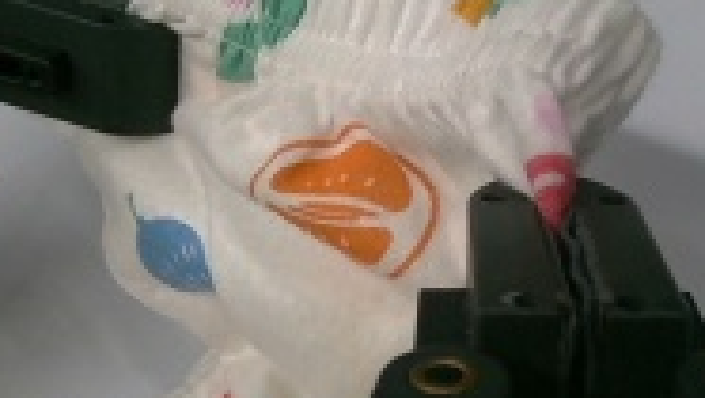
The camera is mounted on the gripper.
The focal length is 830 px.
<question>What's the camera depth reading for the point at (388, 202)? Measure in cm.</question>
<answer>12.4</answer>
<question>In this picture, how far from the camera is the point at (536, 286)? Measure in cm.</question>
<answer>7.8</answer>
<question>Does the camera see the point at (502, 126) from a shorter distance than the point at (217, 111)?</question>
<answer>Yes.</answer>
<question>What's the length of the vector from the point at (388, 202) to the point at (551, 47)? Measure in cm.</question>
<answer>3.5</answer>
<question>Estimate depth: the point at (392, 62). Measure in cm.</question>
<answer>12.3</answer>
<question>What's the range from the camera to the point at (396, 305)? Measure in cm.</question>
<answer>12.2</answer>
